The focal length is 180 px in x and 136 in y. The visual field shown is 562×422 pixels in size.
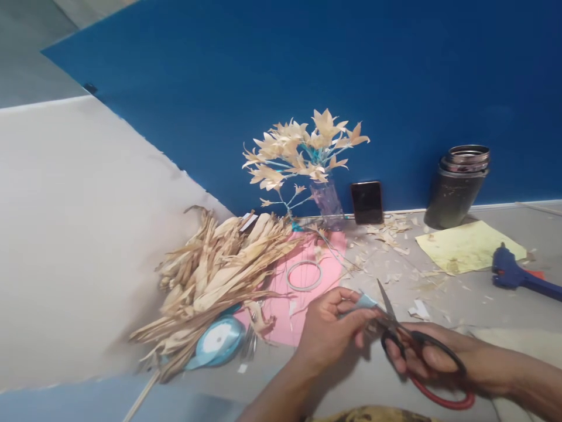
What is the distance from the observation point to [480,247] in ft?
1.047

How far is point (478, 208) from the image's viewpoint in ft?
1.297

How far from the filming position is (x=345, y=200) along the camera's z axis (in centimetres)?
47.2

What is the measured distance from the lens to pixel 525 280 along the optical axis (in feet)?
0.776

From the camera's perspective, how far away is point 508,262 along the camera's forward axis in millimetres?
266

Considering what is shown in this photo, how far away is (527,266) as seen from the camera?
0.266 meters

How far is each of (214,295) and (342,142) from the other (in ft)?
1.504

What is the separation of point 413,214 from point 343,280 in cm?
31.0

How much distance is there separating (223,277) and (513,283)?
0.547 meters

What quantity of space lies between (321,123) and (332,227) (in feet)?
1.211

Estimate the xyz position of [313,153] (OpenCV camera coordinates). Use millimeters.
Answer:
(59, -136, 325)

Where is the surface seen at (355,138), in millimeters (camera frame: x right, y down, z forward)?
(128, -167, 300)

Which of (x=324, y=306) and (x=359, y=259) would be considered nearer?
(x=324, y=306)

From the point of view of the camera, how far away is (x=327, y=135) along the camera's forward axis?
266 mm

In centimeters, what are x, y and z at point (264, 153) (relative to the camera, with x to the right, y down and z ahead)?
(-2.7, -14.2, 35.8)

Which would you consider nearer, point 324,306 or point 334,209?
point 324,306

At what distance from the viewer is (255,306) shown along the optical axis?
406 millimetres

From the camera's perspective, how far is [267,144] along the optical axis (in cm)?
29.1

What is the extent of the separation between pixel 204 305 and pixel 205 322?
8.1 centimetres

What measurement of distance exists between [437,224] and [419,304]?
0.823 feet
